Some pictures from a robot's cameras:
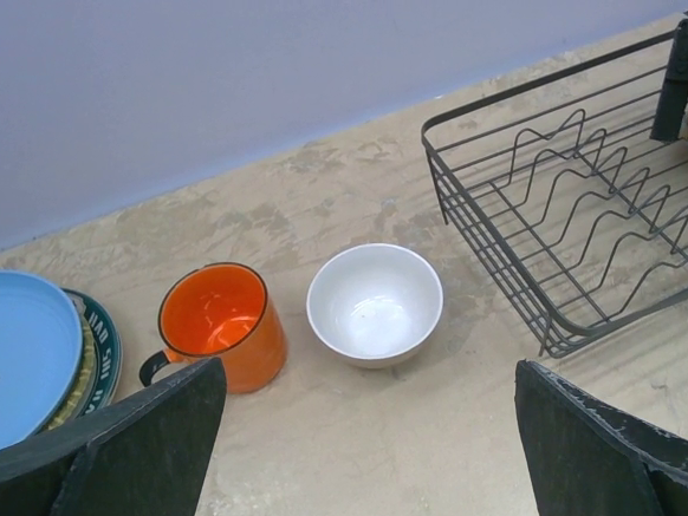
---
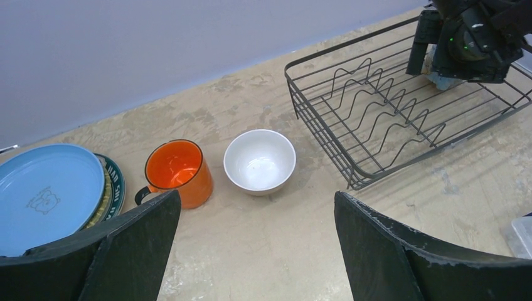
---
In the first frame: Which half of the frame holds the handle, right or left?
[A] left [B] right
[A]
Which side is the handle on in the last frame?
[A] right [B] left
[B]
